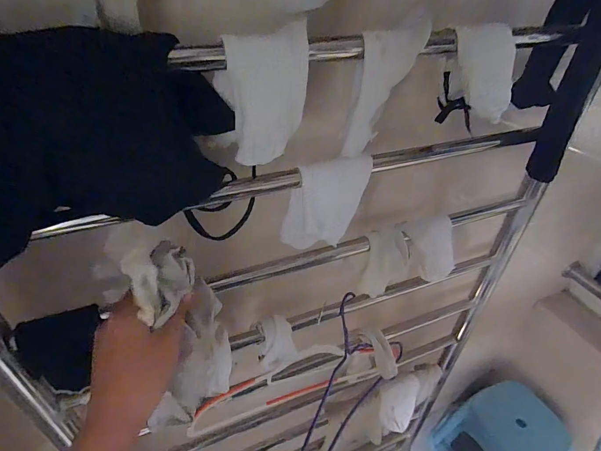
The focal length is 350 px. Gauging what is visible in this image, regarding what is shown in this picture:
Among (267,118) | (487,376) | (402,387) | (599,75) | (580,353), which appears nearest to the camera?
(267,118)

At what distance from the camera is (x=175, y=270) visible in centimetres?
30.9

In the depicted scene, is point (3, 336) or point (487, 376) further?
point (487, 376)

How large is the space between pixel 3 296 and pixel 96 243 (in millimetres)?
111

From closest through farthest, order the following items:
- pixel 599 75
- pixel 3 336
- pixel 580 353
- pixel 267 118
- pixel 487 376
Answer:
pixel 267 118
pixel 3 336
pixel 599 75
pixel 580 353
pixel 487 376

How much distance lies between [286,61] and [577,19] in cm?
38.3

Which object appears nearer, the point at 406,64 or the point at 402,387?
the point at 406,64

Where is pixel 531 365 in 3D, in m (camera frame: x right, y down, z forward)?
(0.783, 0.475, 1.187)

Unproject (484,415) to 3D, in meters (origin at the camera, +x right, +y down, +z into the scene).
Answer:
(0.573, 0.590, 1.089)

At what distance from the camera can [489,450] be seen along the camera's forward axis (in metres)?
1.066

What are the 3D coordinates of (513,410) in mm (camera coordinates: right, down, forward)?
(668, 580, 1098)

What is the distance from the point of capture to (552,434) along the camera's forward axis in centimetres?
107.4

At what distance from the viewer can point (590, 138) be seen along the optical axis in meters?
1.025

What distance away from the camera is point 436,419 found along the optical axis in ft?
4.543

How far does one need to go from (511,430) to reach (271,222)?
1.083 m

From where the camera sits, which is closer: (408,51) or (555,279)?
(408,51)

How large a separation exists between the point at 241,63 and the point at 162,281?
19.5cm

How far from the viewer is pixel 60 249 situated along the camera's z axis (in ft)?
1.446

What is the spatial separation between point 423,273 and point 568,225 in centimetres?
81.0

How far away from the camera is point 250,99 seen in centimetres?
29.8

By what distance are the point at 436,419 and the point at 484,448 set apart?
0.319m

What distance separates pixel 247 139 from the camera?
0.310m

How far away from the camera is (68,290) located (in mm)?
452
